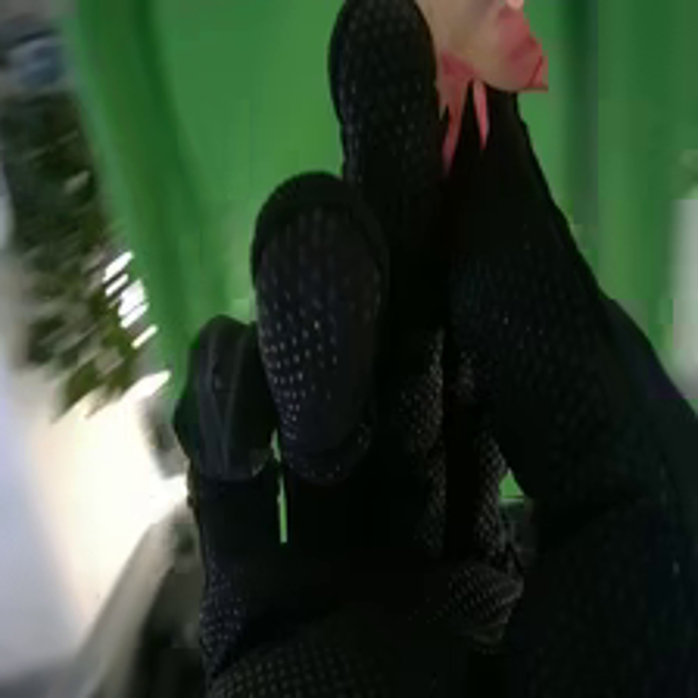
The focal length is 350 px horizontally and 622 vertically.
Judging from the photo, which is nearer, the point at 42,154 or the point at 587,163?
the point at 587,163

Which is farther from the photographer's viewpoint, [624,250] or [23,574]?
[23,574]

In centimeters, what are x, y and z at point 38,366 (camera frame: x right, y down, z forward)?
(-211.2, 7.5, 235.0)

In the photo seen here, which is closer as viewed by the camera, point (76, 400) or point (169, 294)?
point (169, 294)

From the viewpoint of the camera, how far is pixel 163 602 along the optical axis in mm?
2884

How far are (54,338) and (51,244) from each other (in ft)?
1.17

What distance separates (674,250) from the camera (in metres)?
1.15

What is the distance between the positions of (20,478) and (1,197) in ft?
3.47

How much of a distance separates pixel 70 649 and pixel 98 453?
847 mm

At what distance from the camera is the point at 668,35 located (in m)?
1.00

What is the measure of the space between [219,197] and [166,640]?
7.947 feet

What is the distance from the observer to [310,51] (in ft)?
3.63

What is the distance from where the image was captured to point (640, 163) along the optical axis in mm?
1099

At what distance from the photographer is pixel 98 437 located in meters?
2.68

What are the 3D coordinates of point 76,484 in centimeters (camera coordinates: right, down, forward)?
(-204.9, 57.7, 258.8)

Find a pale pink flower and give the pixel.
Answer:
[493, 38]

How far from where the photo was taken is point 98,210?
2466 mm

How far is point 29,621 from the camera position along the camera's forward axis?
2.57 m
